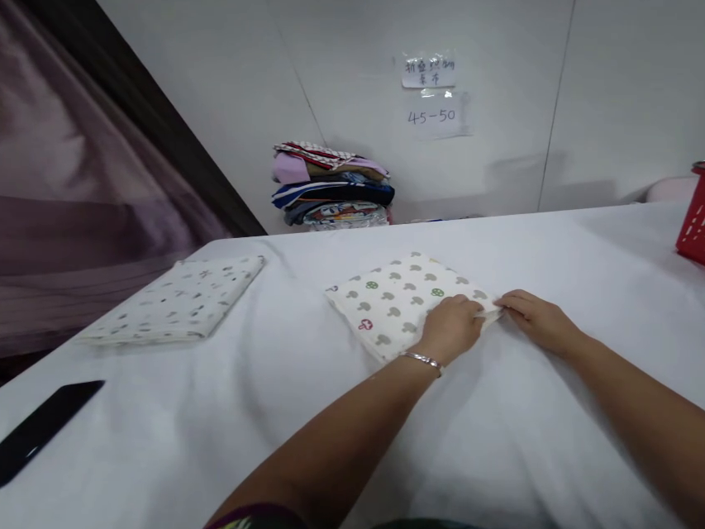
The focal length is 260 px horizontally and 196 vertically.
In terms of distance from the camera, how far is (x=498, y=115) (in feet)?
2.981

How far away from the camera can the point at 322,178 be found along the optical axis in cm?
97.7

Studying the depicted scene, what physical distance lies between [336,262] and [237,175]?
0.934 meters

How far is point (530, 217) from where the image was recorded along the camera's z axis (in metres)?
0.639

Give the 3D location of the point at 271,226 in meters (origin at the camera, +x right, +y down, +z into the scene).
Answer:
(-0.391, -0.267, 1.450)

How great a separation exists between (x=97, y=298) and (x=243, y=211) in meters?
0.823

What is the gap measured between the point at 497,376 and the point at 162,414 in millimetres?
503

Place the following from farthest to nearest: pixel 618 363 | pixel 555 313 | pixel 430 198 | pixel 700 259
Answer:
pixel 430 198 > pixel 700 259 > pixel 555 313 > pixel 618 363

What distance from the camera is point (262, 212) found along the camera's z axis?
140.5cm

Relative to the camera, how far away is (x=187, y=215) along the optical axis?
62.18 inches

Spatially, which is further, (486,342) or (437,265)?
(437,265)

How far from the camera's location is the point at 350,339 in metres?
0.482

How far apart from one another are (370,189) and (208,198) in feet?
3.465

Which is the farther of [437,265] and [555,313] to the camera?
[437,265]

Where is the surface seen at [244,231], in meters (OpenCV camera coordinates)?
(-0.684, -0.300, 1.943)

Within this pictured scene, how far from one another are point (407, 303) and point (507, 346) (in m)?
0.187

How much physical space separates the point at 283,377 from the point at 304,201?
0.795 m

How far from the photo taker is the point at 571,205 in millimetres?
1131

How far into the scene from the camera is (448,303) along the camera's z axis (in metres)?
0.374

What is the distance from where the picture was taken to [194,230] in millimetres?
1666

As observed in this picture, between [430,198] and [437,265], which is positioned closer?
[437,265]

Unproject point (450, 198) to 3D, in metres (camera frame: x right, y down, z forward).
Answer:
(0.520, -0.473, 1.267)

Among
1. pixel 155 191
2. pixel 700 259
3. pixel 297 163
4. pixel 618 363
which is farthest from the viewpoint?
pixel 155 191
